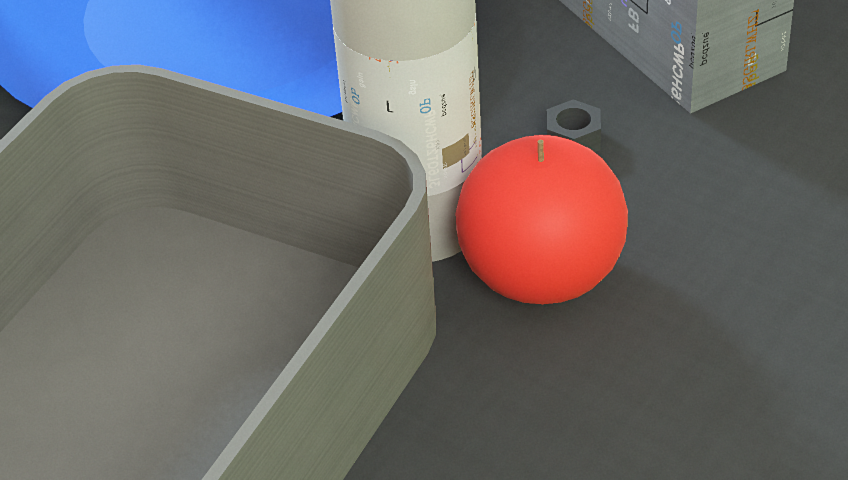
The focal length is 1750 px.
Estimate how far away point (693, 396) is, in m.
0.723
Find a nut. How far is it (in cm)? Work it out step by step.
Pixel: (576, 123)
Edge pixels: (547, 112), (600, 131)
Apparent size = √((600 − 547)² + (131 − 112)²) = 56 px
Physical size ≈ 2.8 cm
Distance = focal length × physical size / apparent size = 1750 × 2.8 / 56 = 87.5 cm
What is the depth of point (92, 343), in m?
0.760
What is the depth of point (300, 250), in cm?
79.5
